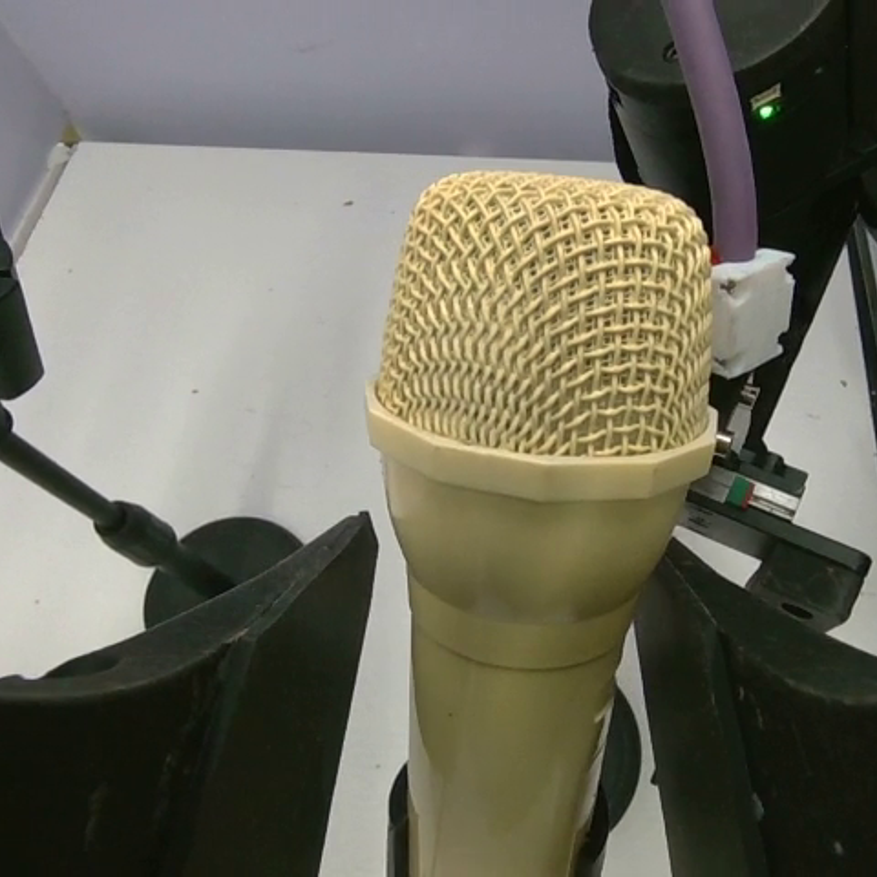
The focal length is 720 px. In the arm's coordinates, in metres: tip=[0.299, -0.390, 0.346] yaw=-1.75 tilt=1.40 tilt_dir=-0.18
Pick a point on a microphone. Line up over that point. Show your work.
Microphone: pixel (545, 421)
Spot straight below the gripper: (500, 537)
Error right in the image ≈ 0.010 m
Error up in the image ≈ -0.007 m (measured in the arm's xy plane; from this camera angle, the point appears above the landing spot)
Image right, in the arm's axes = (cos(yaw), sin(yaw)) = (cos(-1.75), sin(-1.75)) = (-0.178, -0.984)
Image up, in the arm's axes = (-sin(yaw), cos(yaw)) = (0.984, -0.178)
Move = error right × image right + error up × image up = 0.010 × (-0.178, -0.984) + (-0.007) × (0.984, -0.178) = (-0.009, -0.009) m
New position = tip + move = (0.299, -0.390) + (-0.009, -0.009) = (0.290, -0.399) m
Distance to move = √((-0.009)² + (-0.009)²) = 0.013 m
Lined up before the move (within 0.02 m)? 0.013 < 0.02, so yes
